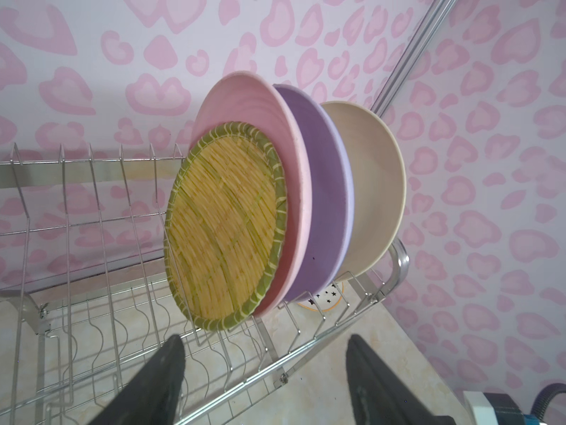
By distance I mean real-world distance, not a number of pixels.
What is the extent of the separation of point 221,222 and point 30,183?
0.204m

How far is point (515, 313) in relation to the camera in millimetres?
594

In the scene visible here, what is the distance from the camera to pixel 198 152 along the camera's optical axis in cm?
24.2

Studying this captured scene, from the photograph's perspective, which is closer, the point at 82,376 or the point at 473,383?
the point at 82,376

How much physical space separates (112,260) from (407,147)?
833mm

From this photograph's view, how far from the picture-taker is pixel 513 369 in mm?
614

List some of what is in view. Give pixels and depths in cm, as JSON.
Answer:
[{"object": "pink plate", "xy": [244, 107], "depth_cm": 18.7}, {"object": "racked woven plate", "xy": [227, 227], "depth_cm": 20.7}]

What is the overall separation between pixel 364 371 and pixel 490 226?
2.296 ft

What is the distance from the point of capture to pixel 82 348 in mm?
409

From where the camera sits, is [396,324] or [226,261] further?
[396,324]

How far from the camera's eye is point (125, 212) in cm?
48.6

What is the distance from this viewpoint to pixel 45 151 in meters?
0.335

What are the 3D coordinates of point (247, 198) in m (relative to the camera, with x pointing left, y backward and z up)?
(0.030, -0.192, 0.010)

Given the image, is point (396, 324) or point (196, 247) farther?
point (396, 324)

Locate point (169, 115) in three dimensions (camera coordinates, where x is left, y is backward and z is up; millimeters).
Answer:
(205, -410, 162)

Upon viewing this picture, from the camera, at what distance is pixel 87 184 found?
1.323ft

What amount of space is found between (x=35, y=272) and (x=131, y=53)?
0.459 metres

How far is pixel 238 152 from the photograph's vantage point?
199 millimetres
